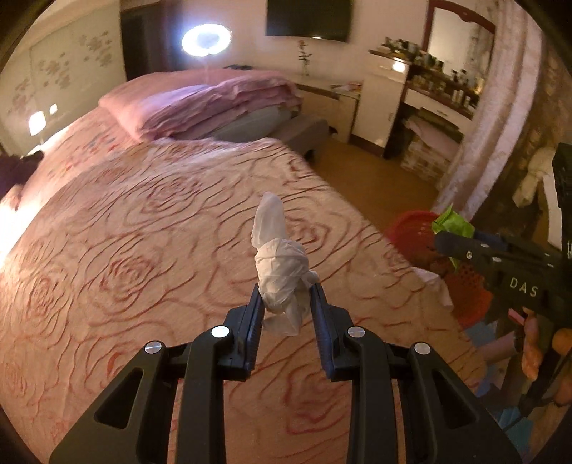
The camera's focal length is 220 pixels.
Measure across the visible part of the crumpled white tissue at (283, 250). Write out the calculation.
True size ≈ 7.9 cm
Endpoints: (275, 194), (296, 334)
Size in the image = √((296 - 275)² + (334 - 194)²) = 142 px
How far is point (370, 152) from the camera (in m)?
1.52
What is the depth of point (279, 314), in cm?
11.0
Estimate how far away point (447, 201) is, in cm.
72.9
